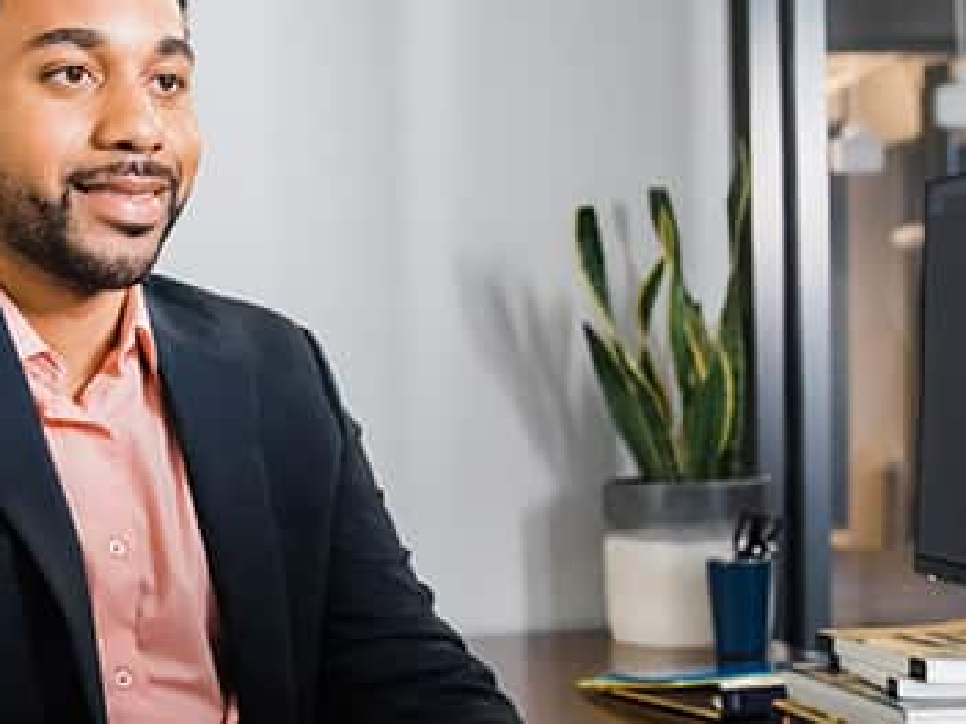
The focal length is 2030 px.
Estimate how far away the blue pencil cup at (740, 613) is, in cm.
228.9
